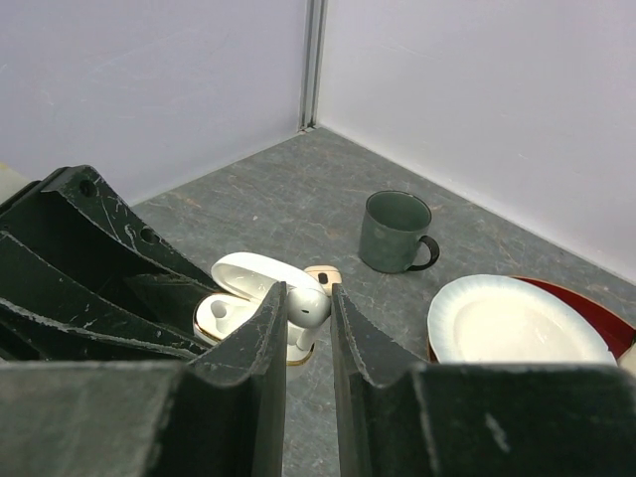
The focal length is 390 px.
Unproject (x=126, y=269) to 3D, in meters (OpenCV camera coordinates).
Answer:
(-0.091, 0.015, 0.185)

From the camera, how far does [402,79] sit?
733 mm

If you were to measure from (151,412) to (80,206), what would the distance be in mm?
159

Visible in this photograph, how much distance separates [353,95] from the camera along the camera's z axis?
32.56 inches

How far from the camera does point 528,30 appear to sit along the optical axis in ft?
1.849

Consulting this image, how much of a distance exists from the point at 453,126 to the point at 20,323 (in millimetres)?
711

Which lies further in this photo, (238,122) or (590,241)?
(238,122)

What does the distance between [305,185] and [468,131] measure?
308 mm

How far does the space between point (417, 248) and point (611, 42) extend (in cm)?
37.1

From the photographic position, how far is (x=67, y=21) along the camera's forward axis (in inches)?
19.46

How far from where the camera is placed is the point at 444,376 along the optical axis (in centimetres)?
3.3

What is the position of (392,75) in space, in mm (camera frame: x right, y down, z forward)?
(146, -316, 743)

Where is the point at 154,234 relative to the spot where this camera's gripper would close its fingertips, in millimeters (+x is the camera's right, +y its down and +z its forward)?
(-75, -23, 35)

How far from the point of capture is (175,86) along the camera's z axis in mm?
650

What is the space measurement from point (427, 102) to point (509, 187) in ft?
0.701

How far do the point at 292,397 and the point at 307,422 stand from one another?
0.102 ft

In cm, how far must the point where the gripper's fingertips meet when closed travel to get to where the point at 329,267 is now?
37.9

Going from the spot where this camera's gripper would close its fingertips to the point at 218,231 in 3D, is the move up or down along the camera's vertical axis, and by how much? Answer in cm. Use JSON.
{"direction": "up", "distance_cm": 3.3}

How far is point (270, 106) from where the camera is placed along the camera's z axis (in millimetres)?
835

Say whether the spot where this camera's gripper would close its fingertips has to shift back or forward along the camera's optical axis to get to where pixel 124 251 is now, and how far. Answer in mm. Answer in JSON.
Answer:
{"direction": "forward", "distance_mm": 25}

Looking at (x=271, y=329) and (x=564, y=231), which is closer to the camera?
(x=271, y=329)

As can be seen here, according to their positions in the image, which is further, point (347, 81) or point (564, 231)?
point (347, 81)

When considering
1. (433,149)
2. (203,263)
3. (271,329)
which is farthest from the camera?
(433,149)

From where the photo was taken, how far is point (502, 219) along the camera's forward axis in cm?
68.5

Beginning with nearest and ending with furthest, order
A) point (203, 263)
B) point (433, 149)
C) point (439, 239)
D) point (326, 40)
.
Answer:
1. point (203, 263)
2. point (439, 239)
3. point (433, 149)
4. point (326, 40)

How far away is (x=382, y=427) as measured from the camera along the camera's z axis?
0.047 m

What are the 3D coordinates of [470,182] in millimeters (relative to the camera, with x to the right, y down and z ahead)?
(292, -108, 733)
